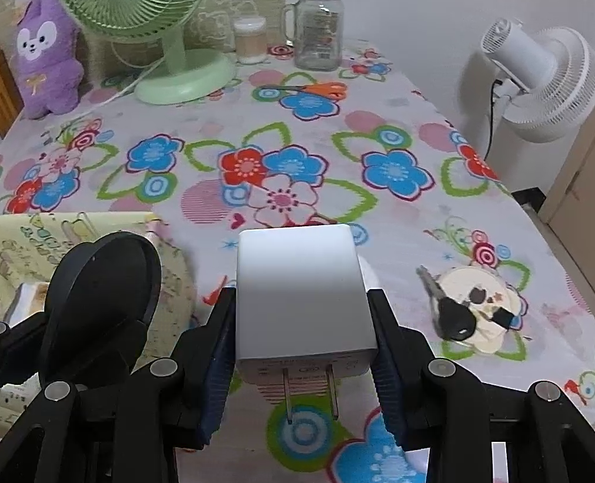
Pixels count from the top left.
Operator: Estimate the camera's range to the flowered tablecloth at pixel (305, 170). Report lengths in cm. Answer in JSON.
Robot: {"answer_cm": 38.6}
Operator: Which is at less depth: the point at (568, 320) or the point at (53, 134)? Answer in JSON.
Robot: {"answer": "point at (568, 320)"}
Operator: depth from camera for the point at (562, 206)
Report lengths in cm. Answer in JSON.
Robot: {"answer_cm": 114.2}
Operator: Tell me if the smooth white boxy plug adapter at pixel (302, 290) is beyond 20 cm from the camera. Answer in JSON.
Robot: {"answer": false}
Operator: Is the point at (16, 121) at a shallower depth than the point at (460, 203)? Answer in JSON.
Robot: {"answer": false}
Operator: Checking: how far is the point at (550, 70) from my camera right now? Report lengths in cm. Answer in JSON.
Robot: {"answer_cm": 54.9}
